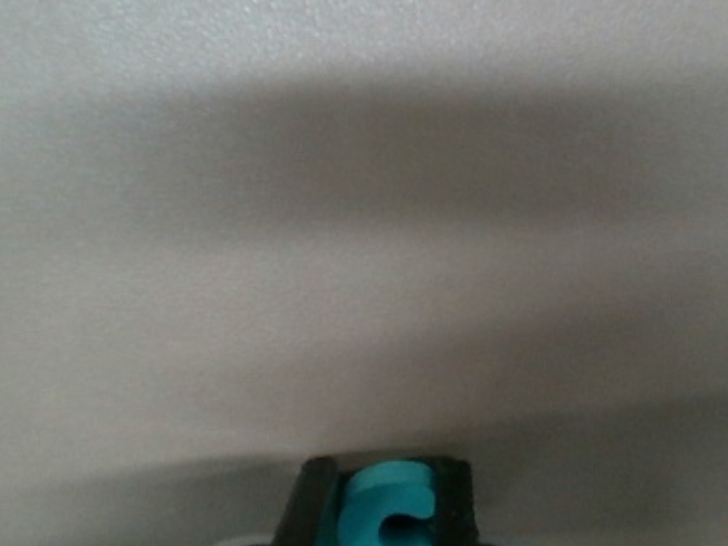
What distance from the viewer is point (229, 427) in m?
0.158

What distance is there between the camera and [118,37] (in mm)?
136

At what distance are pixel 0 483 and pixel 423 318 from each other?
0.094 metres

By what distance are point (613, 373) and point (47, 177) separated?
0.118 m

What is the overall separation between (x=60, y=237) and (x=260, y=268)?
1.51 inches

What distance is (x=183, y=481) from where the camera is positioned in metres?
0.162

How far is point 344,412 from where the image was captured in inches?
6.14

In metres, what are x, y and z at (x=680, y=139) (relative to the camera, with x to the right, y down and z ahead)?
(0.061, -0.026, 0.137)

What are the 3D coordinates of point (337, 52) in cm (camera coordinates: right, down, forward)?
(-0.5, -4.0, 13.5)

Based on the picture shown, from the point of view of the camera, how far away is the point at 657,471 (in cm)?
15.8

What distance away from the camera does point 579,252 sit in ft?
0.473

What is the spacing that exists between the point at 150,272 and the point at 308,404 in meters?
0.041

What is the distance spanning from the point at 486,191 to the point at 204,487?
85mm

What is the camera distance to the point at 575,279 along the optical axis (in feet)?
0.478

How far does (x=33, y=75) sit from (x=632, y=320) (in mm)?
124

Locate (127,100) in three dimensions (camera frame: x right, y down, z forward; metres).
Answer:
(-0.043, -0.032, 0.139)

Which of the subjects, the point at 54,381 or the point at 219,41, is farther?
the point at 54,381

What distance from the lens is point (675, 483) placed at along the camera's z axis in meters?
0.158

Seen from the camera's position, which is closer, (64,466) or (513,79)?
(513,79)

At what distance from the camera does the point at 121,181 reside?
14.4cm

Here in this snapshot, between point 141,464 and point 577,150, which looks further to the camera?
point 141,464
